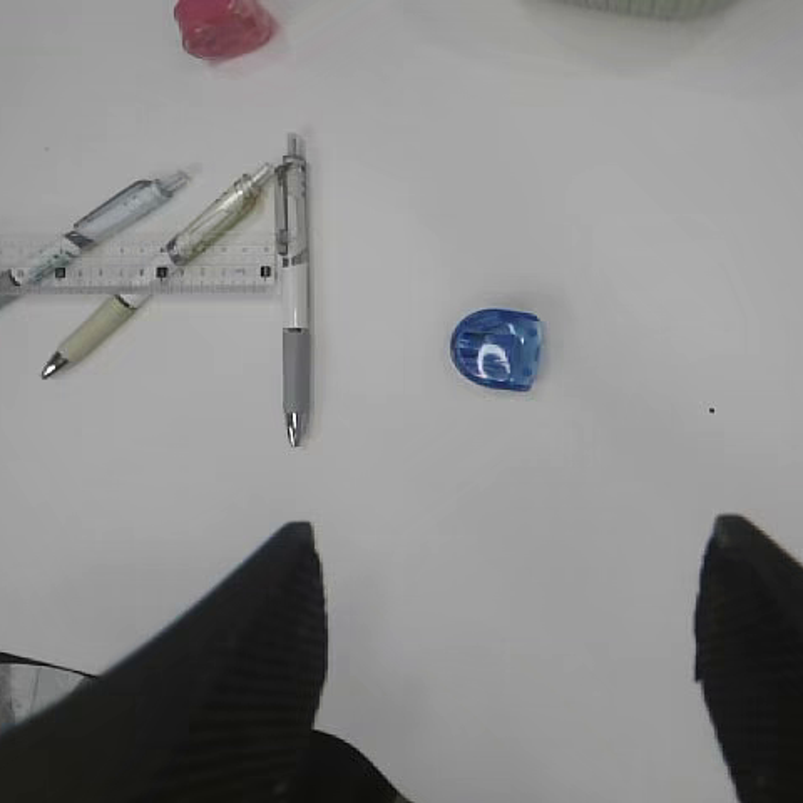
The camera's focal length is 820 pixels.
The straight-line distance between the gripper tips and the glossy blue oval pencil sharpener is 253mm.
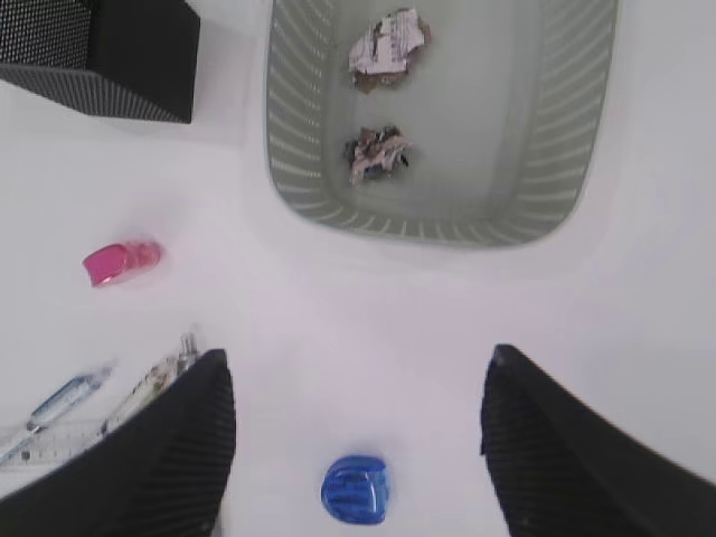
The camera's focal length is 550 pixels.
The straight-line distance between the gripper tips and the glossy blue oval pencil sharpener is 240mm.
